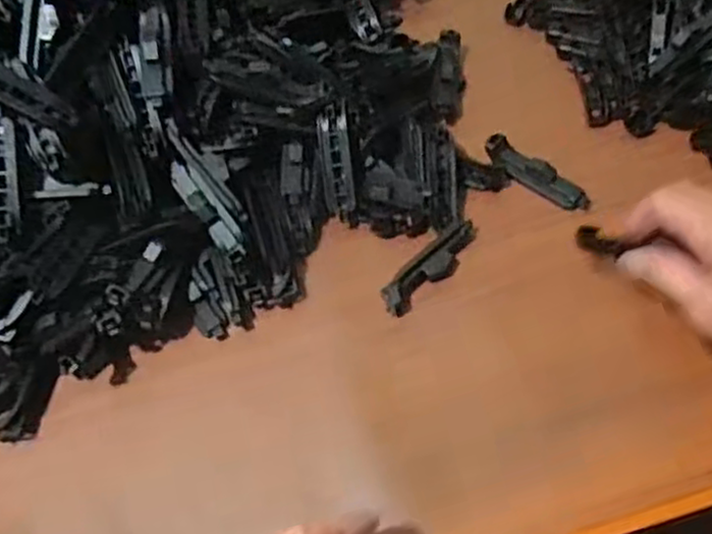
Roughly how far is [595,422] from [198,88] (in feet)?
0.984

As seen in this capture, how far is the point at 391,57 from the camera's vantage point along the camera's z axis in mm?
515

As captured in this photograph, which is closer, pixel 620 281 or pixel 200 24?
pixel 620 281

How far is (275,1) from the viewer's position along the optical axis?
50.2cm

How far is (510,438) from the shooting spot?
420 mm

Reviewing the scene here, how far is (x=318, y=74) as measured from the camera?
0.489 m

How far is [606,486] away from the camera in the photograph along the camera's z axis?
0.402m

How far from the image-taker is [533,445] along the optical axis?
1.367 ft

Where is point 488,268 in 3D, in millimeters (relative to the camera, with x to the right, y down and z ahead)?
(81, 1, 453)

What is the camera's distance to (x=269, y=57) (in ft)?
1.531

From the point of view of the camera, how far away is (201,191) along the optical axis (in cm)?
45.5

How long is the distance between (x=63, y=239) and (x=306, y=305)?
0.142 m

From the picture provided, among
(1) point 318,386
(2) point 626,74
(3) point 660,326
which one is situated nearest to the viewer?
(3) point 660,326

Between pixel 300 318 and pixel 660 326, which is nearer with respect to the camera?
pixel 660 326

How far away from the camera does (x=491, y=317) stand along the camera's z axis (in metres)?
0.442

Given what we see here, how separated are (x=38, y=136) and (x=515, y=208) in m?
0.282

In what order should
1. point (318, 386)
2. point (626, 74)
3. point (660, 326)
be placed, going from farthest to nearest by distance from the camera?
point (626, 74) → point (318, 386) → point (660, 326)

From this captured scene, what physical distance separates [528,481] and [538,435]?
26 millimetres

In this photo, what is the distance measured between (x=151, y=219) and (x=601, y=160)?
0.939ft

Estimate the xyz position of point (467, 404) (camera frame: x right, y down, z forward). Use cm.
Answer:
(6.4, 7.9, 43.0)

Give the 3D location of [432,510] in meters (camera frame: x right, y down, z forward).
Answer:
(0.042, 0.133, 0.411)

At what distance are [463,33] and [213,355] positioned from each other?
30.2 centimetres

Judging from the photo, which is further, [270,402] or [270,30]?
[270,30]
